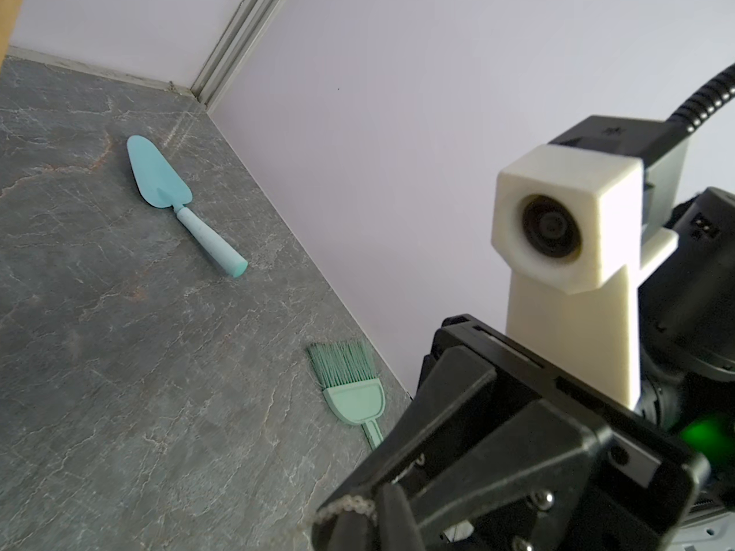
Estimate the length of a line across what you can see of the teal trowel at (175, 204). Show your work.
True size ≈ 19.3 cm
Edge pixels: (127, 144), (233, 276)
Size in the image = √((233 - 127)² + (276 - 144)²) = 169 px
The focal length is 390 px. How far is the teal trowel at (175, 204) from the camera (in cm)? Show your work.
Distance from the camera = focal length · true size / size in the image = 390 · 19.3 / 169 = 44.5 cm
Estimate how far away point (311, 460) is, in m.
0.434
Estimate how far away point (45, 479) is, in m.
0.262
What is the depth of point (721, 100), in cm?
11.4
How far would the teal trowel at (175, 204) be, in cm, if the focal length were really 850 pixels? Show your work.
Distance from the camera = focal length · true size / size in the image = 850 · 19.3 / 169 = 97.1 cm
